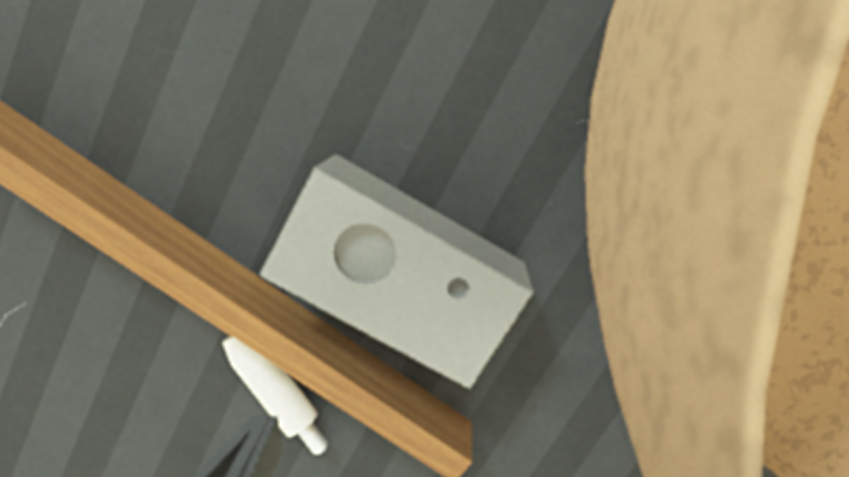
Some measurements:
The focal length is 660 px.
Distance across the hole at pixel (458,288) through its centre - 0.6 centimetres
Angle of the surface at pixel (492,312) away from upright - 90 deg
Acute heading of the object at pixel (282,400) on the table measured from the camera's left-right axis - 57 deg
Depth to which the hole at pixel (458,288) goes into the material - 0.3 centimetres
